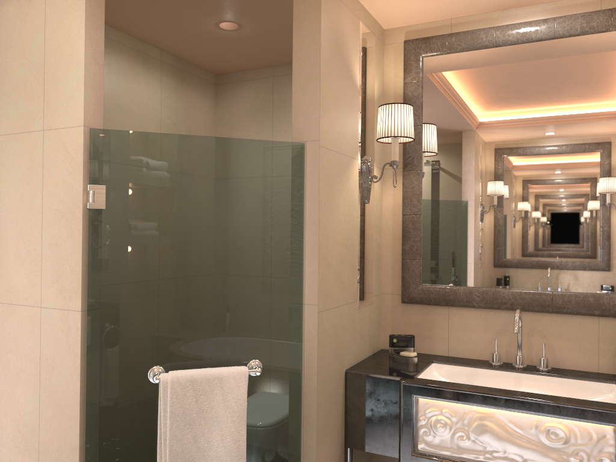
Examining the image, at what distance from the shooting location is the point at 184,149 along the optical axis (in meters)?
5.35

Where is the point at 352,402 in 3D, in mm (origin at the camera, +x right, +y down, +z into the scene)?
(188, 729, 2273)

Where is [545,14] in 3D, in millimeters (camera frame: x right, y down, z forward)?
(1073, -980, 2412)

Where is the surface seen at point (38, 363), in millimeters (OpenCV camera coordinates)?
(-966, 473, 1911)

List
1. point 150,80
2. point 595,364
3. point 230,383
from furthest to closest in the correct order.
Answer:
point 150,80 > point 595,364 > point 230,383

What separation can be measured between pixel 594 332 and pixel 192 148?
13.4ft

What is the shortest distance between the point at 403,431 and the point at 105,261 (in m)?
3.63

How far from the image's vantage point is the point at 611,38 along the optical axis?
7.48 feet

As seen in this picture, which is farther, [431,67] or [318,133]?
[431,67]

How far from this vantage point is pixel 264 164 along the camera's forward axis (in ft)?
17.3

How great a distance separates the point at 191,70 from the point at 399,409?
2.37 metres

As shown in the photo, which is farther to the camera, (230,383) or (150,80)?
(150,80)

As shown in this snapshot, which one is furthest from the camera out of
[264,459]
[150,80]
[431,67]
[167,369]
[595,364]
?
[167,369]

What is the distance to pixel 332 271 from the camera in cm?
217

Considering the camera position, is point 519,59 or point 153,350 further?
point 153,350

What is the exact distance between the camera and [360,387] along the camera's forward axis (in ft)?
7.41

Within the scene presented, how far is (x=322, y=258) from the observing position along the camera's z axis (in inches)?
82.1

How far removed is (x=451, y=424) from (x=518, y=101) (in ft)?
4.75

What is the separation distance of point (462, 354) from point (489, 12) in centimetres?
163

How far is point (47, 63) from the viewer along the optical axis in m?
1.91

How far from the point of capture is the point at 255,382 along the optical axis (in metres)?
4.71

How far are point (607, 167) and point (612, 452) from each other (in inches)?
45.3

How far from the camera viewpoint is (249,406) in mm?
4494
